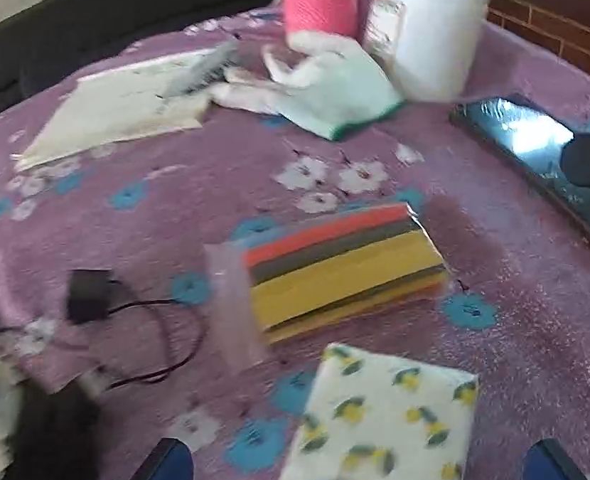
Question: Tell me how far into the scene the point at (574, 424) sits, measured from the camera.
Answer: 0.129 meters, roughly.

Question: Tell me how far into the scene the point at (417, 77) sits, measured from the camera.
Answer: 0.295 meters, roughly.

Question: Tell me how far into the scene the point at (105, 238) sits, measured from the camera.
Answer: 0.242 meters, roughly.

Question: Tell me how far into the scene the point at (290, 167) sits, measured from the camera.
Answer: 0.263 meters, roughly.

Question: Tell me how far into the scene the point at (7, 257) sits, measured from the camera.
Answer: 0.248 meters, roughly.

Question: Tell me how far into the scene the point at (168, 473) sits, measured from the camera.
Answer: 0.090 meters, roughly.

